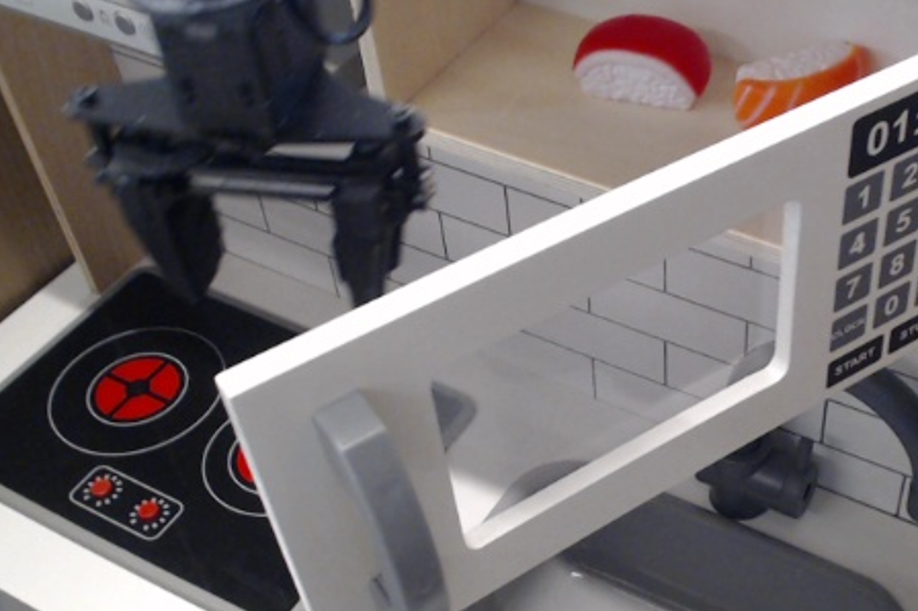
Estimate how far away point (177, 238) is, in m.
0.378
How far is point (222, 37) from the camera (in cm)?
32.3
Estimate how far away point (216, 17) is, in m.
0.311
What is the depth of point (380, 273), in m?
0.376
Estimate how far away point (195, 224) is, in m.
0.389
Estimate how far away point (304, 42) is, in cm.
35.7
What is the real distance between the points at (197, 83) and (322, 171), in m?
0.044
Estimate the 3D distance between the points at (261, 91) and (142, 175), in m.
0.054
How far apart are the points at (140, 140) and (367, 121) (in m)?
0.069
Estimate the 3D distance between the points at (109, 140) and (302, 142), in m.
0.065
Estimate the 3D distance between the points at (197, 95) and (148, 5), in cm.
3.2
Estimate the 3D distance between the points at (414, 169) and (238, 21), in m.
0.064
